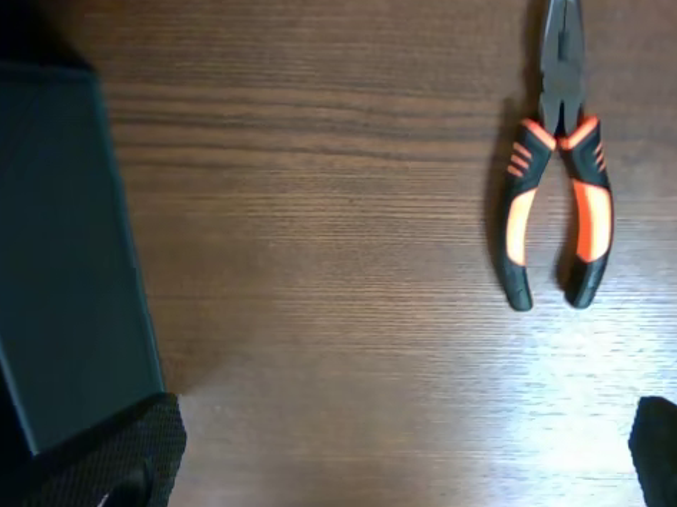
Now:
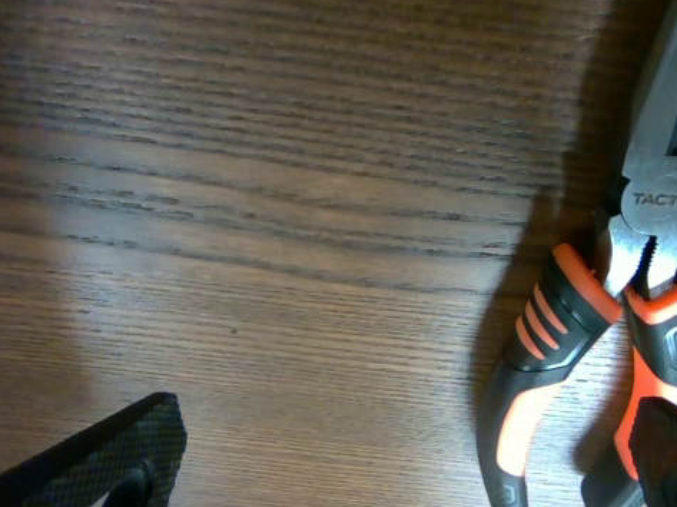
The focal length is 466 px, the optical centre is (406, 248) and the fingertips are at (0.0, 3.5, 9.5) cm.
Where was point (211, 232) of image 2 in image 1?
[343, 137]
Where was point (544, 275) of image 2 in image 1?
[516, 136]
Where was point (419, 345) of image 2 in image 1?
[455, 198]
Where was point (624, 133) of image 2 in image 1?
[538, 53]
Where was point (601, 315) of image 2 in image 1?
[546, 145]
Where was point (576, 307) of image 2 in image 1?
[533, 142]
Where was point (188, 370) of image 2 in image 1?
[321, 234]
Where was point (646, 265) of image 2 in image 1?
[562, 118]
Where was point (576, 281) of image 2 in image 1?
[530, 127]
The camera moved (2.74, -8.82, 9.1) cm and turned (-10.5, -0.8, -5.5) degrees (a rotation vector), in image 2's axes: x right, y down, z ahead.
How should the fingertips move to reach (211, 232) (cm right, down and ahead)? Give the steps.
In image 1: (343, 137)
Lens distortion: small
Without the rotation = (343, 137) rotated by (10.5, 0.8, 5.5) degrees = (362, 36)
Shift in y = 36 - 232 = -196 px
Pixels from centre = 36 - 248 = -212 px
Depth = (focal length · move down - pixels from centre · move ahead) / shift = (466 · (-8.82) - (-212) · 9.1) / (-196) = (-4110.12 - (-1929.2)) / (-196) = -2180.92 / (-196) = 11.1 cm
Right of the camera = (x - centre x) · depth / focal length = (211 - 406) · 11.1 / 466 = -4.6 cm
Down from the camera = (y - centre y) · depth / focal length = (232 - 248) · 11.1 / 466 = -0.4 cm
Offset = (right, down, depth) - fingertips = (-4.6, -0.4, 11.1) - (0.0, 3.5, 9.5) = (-4.6, -3.9, 1.6) cm
Is that point where the fingertips would close? no
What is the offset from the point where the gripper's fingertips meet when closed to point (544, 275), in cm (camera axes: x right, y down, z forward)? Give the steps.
In image 1: (516, 136)
Lens distortion: small
Without the rotation = (516, 136) rotated by (10.5, 0.8, 5.5) degrees = (545, 52)
Shift in y = 52 - 275 = -223 px
Pixels from centre = 52 - 248 = -196 px
Depth = (focal length · move down - pixels from centre · move ahead) / shift = (466 · (-8.82) - (-196) · 9.1) / (-223) = (-4110.12 - (-1783.6)) / (-223) = -2326.52 / (-223) = 10.4 cm
Right of the camera = (x - centre x) · depth / focal length = (544 - 406) · 10.4 / 466 = 3.1 cm
Down from the camera = (y - centre y) · depth / focal length = (275 - 248) · 10.4 / 466 = 0.6 cm
Offset = (right, down, depth) - fingertips = (3.1, 0.6, 10.4) - (0.0, 3.5, 9.5) = (3.1, -2.9, 0.9) cm
Is that point where the fingertips would close? no
